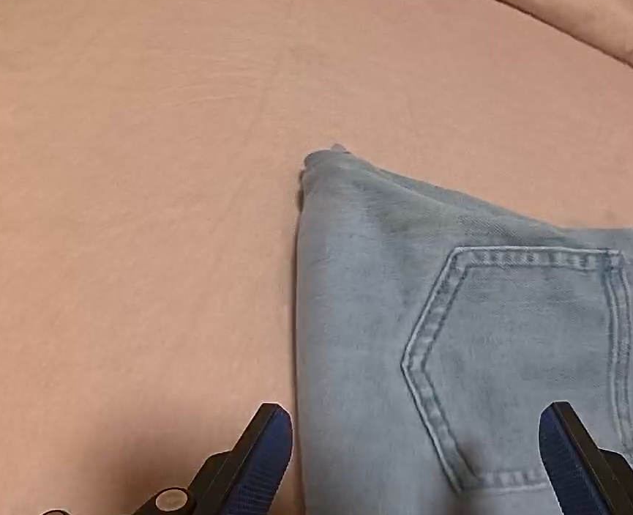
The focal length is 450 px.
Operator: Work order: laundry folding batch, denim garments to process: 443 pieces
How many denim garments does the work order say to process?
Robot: 443 pieces
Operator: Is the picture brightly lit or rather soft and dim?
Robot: Rather soft and dim
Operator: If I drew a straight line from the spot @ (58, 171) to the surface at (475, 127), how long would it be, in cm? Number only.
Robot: 26.9
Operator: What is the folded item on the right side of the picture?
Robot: A pair of jeans
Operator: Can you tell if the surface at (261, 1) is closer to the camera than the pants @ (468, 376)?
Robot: no
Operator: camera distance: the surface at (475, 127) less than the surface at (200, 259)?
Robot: no
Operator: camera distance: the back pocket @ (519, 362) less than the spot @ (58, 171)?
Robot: yes
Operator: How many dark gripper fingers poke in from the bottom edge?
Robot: Two
